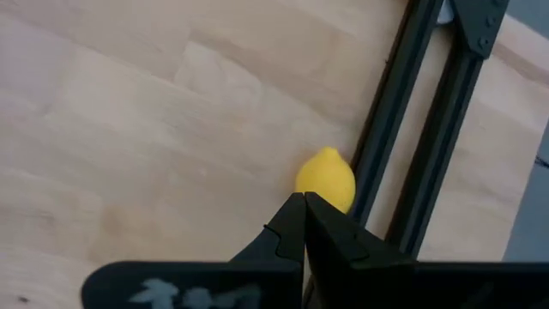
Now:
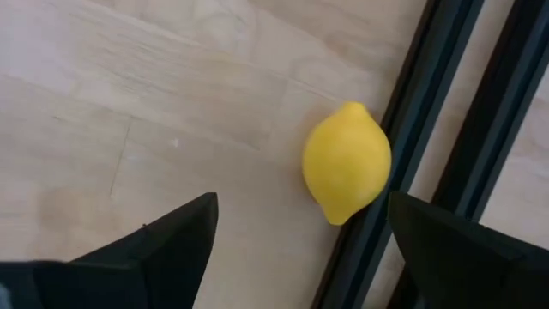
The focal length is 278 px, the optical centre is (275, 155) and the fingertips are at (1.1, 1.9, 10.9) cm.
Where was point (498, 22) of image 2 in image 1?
[428, 98]
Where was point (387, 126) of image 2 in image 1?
[355, 164]
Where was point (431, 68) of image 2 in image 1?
[382, 127]
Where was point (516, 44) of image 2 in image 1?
[439, 113]
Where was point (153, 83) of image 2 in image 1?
[192, 131]
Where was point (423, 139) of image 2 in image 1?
[379, 176]
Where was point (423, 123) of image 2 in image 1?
[378, 165]
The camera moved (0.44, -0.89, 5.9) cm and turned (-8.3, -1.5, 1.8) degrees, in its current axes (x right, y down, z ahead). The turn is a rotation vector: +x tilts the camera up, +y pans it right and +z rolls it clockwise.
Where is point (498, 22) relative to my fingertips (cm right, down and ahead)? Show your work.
Same point in image 1: (428, 98)
Lens distortion: small
Without the rotation = (428, 98) rotated by (8.3, 1.5, -1.8) degrees = (442, 48)
Parallax in x = 442 - 498 = -56 px
Pixels from centre = 442 - 275 = 167 px
Depth = (focal length × move right - pixels from centre × move ahead) / parallax = (278 × 0.44 - 167 × 5.9) / (-56) = (122.32 - 985.3) / (-56) = -862.98 / (-56) = 15.4 cm
Right of the camera ≈ 12.5 cm
Down from the camera ≈ -7.4 cm
From the fingertips = (right, down, depth) - fingertips = (12.5, -7.4, 15.4) - (1.1, 1.9, 10.9) = (11.4, -9.3, 4.5) cm
Between the fingers? no
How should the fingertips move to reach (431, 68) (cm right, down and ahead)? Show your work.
Same point in image 1: (382, 127)
Lens distortion: small
Without the rotation = (382, 127) rotated by (8.3, 1.5, -1.8) degrees = (392, 81)
Parallax in x = 392 - 431 = -39 px
Pixels from centre = 392 - 275 = 117 px
Depth = (focal length × move right - pixels from centre × move ahead) / parallax = (278 × 0.44 - 117 × 5.9) / (-39) = (122.32 - 690.3) / (-39) = -567.98 / (-39) = 14.6 cm
Right of the camera = (x - centre x) × depth / focal length = (431 - 275) × 14.6 / 278 = 8.2 cm
Down from the camera = (y - centre y) × depth / focal length = (68 - 155) × 14.6 / 278 = -4.6 cm
From the fingertips = (right, down, depth) - fingertips = (8.2, -4.6, 14.6) - (1.1, 1.9, 10.9) = (7.1, -6.5, 3.7) cm
Between the fingers? no
